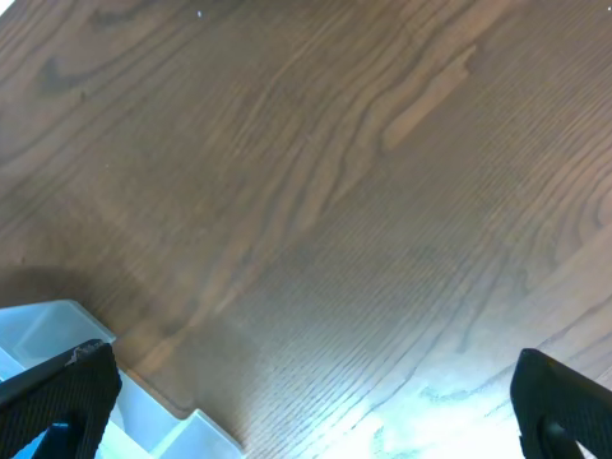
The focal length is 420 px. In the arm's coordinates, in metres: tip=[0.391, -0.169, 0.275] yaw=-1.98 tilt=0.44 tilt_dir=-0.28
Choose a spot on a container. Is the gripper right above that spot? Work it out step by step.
Container: at (19, 338)
Going straight down, the gripper lands at: (329, 267)
Gap right in the image ≈ -0.231 m
Gap up in the image ≈ -0.048 m
Image right, in the arm's axes = (cos(yaw), sin(yaw)) = (cos(-1.98), sin(-1.98)) = (-0.398, -0.917)
Image up, in the arm's axes = (-sin(yaw), cos(yaw)) = (0.917, -0.398)
Move = gap right × image right + gap up × image up = -0.231 × (-0.398, -0.917) + (-0.048) × (0.917, -0.398) = (0.048, 0.231) m
New position = tip + move = (0.391, -0.169) + (0.048, 0.231) = (0.439, 0.062) m
Length of the move = √(0.048² + 0.231²) = 0.236 m
Lined up (within 0.02 m)? 0.236 ≥ 0.02, so no
